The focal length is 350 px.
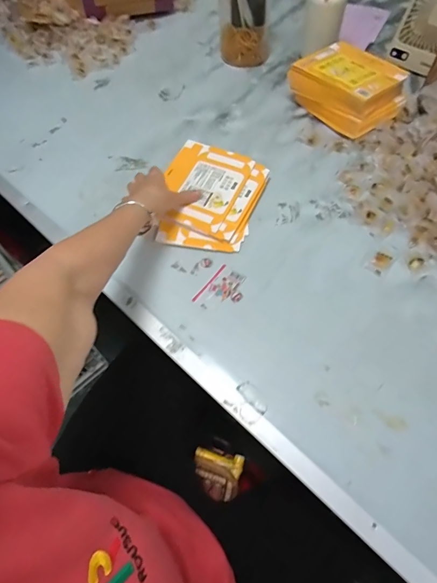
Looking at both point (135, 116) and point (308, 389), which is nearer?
point (308, 389)

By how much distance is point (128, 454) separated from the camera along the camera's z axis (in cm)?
52.6

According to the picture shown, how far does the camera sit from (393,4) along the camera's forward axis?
0.877 meters

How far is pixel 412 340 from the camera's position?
18.71 inches

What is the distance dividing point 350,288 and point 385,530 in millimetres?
298

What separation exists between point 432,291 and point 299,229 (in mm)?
215

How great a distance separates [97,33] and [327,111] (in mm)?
589

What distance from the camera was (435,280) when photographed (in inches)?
19.99

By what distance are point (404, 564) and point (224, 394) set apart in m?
0.260

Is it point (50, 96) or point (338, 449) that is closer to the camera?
point (338, 449)

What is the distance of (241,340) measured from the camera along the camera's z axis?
498mm

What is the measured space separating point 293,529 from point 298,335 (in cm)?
24.9

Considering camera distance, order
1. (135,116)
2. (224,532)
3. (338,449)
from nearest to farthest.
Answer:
1. (338,449)
2. (224,532)
3. (135,116)

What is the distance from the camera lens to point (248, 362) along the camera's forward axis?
0.482m

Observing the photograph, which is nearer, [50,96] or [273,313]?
[273,313]

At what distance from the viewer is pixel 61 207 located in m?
0.638

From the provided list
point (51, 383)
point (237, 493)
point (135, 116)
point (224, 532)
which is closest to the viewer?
point (51, 383)

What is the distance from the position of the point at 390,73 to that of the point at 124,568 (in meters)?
0.814

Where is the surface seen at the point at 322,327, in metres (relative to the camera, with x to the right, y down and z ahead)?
(0.147, 0.052, 0.497)

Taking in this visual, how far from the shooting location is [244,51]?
76.0cm

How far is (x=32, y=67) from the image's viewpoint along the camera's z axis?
0.821m

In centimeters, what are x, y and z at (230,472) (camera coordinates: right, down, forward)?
(1.9, 28.8, 55.9)

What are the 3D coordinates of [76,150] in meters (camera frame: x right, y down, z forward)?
(-0.284, -0.281, 0.699)
